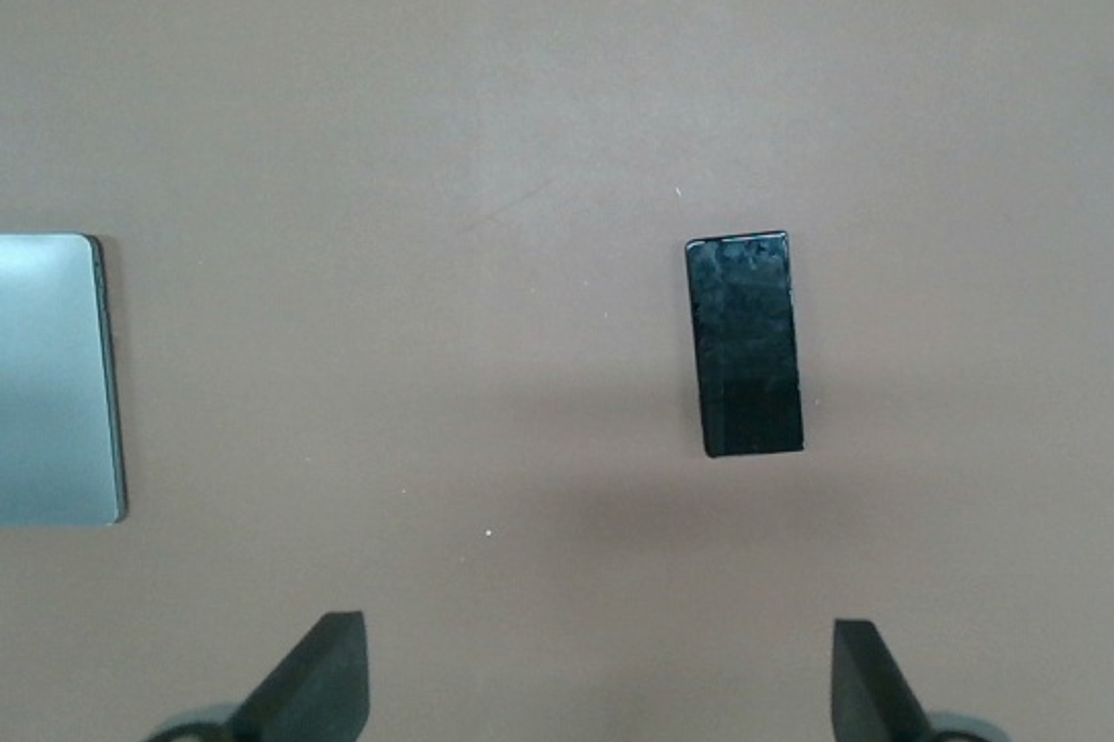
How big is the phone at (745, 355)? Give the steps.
Physical size ≈ 15.3 cm
Opposite edges: (736, 236), (753, 452)
Apparent size = √((753 - 736)² + (452 - 236)²) = 217 px
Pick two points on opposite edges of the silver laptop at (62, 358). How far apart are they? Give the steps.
Physical size ≈ 21.3 cm
Opposite edges: (62, 234), (62, 524)
Apparent size = 524 - 234 = 290 px
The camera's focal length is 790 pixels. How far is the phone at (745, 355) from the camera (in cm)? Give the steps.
Depth = focal length · physical size / apparent size = 790 · 15.3 / 217 = 55.7 cm
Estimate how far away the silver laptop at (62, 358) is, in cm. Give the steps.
Depth = focal length · physical size / apparent size = 790 · 21.3 / 290 = 58.0 cm
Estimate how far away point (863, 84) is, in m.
0.540
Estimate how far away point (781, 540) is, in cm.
58.3
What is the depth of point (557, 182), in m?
0.549
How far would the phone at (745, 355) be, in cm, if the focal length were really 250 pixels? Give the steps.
Depth = focal length · physical size / apparent size = 250 · 15.3 / 217 = 17.6 cm
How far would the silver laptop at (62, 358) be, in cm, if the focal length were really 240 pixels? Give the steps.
Depth = focal length · physical size / apparent size = 240 · 21.3 / 290 = 17.6 cm
